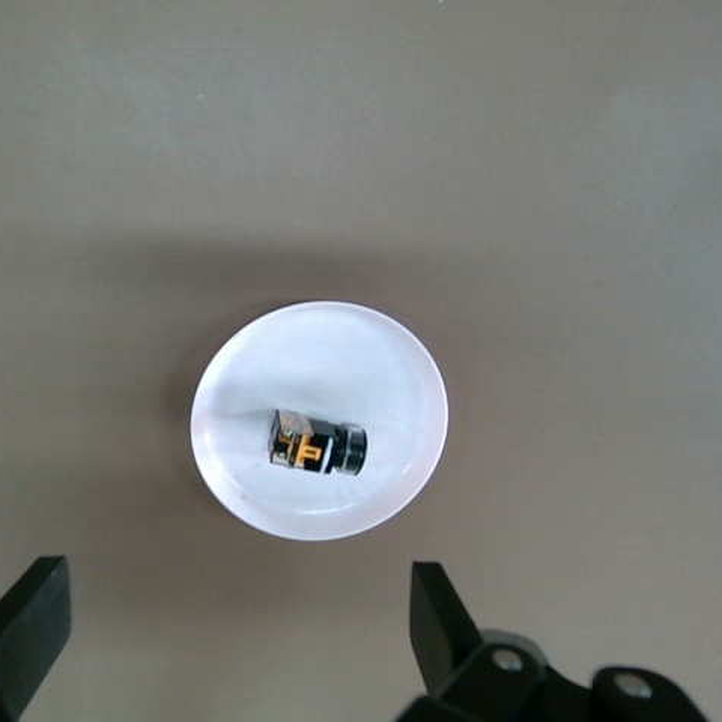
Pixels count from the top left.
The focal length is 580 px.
(1) Check whether the width of the white plate is under 10 in. Write 1 for yes and 0 for no.
Solution: 1
(2) Tell me the distance from the camera to the white plate.
Solution: 16.5 in
